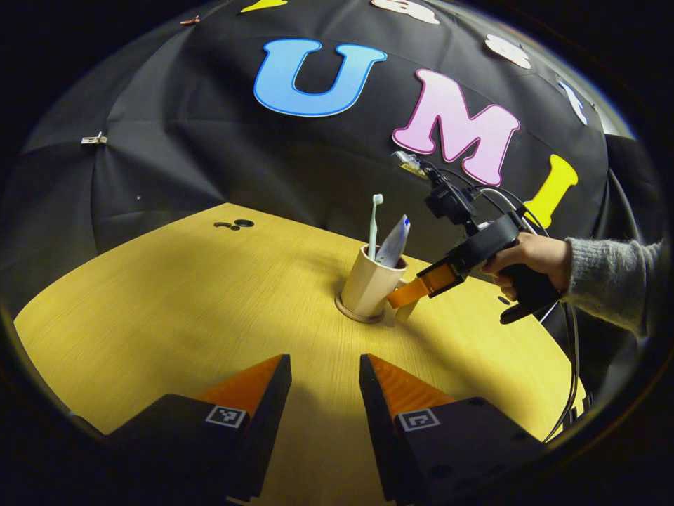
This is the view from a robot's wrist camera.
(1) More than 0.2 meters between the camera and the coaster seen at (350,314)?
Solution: Yes.
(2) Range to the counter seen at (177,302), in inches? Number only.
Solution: 9.4
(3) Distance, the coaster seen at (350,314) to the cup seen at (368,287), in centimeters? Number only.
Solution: 6.0
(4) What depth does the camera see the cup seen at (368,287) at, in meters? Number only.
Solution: 0.330
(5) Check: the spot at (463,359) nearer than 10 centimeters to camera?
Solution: No.
